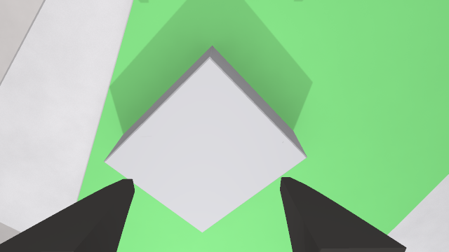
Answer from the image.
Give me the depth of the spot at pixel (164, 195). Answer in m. That's 0.213 m.
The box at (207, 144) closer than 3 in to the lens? No.
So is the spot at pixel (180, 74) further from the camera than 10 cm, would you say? Yes.
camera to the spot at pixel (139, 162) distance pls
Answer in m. Roughly 0.198 m.
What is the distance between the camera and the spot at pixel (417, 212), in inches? About 11.2 in.
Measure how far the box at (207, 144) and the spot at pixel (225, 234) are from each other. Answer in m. I get 0.149 m.
